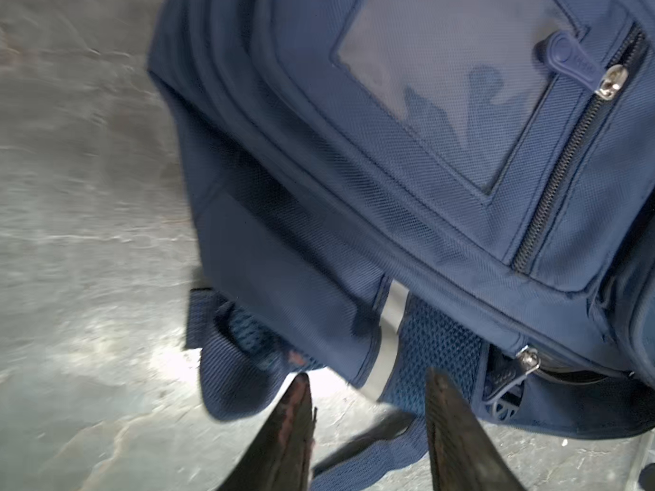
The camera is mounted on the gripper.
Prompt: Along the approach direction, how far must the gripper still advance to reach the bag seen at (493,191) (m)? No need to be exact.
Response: about 0.06m

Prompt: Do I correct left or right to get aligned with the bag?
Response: right

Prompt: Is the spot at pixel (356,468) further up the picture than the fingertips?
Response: no

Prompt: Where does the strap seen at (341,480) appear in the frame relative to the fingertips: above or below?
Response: below

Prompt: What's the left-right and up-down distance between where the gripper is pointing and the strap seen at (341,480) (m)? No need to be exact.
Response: left: 0.02m / down: 0.14m

